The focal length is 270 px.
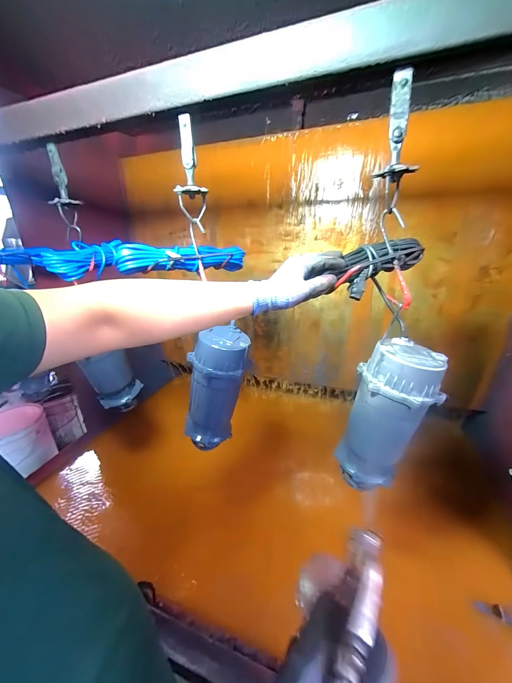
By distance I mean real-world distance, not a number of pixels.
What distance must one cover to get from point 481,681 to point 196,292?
120.2 centimetres

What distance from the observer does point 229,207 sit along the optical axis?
4.330 feet

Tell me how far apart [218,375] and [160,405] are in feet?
3.781

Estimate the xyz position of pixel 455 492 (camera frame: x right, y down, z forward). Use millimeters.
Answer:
(823, 623, 1131)

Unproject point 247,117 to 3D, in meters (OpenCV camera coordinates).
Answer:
(-0.040, -1.083, 1.325)

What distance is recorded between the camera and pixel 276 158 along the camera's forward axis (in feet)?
4.056

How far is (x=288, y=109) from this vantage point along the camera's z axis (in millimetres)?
1249

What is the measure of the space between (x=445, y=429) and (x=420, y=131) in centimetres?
134.6

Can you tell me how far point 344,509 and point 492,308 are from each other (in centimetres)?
98.4

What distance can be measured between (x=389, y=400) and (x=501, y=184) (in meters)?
0.999

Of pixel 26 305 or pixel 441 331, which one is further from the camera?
pixel 441 331

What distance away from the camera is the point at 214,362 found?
67.6 cm

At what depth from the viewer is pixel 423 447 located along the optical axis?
4.425 feet

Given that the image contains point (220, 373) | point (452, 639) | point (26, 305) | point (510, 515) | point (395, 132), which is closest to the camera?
point (26, 305)

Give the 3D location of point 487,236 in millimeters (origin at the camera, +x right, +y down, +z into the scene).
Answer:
(888, -402, 1052)

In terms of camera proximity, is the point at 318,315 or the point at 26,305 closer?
the point at 26,305

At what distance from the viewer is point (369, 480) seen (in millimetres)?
635

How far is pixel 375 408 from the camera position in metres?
0.587

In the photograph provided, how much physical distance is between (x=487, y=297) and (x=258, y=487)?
4.061 ft

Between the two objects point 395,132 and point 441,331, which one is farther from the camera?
point 441,331

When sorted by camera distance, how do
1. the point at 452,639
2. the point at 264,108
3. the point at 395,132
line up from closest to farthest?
the point at 395,132 → the point at 452,639 → the point at 264,108

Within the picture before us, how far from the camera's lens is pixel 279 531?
1073 mm

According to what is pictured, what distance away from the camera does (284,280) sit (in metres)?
0.483
